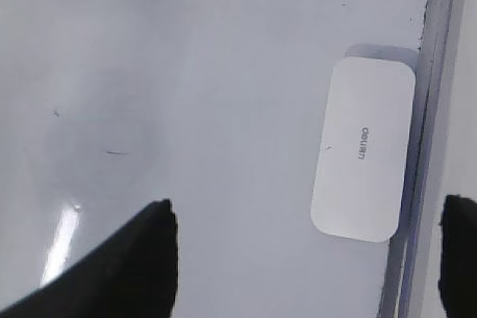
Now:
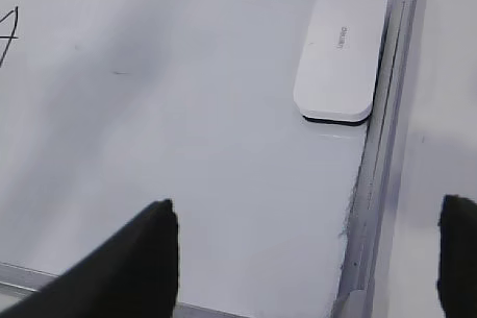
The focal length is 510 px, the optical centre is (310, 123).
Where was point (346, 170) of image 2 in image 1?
[368, 292]
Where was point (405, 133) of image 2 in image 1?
[430, 241]
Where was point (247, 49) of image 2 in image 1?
[253, 123]
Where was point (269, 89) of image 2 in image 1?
[281, 181]
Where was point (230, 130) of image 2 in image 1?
[243, 236]
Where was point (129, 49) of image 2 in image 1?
[118, 119]
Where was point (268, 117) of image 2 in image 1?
[282, 219]
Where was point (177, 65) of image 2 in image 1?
[176, 143]
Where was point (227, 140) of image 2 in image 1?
[240, 247]
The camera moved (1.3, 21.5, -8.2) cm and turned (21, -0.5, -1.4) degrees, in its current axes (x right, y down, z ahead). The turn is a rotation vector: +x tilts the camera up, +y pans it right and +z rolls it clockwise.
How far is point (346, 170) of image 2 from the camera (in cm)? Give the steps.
Match in image 1: (368, 292)
Lens distortion: small
With the camera's turn undone = (368, 292) rotated by (-21, 0.5, 1.4) degrees = (379, 543)
Shift in y = 543 − 170 = 373 px
Pixels from centre = 543 − 123 = 420 px
Depth = (focal length × move down − pixels from centre × move ahead) / shift = (510 × 21.5 − 420 × (-8.2)) / 373 = (10965 − (-3444)) / 373 = 14409 / 373 = 38.6 cm
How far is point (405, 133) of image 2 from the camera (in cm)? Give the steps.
Match in image 1: (430, 241)
Lens distortion: small
With the camera's turn undone = (430, 241) rotated by (-21, 0.5, 1.4) degrees = (450, 472)
Shift in y = 472 − 133 = 339 px
Pixels from centre = 472 − 123 = 349 px
Depth = (focal length × move down − pixels from centre × move ahead) / shift = (510 × 21.5 − 349 × (-8.2)) / 339 = (10965 − (-2861.8)) / 339 = 13826.8 / 339 = 40.8 cm
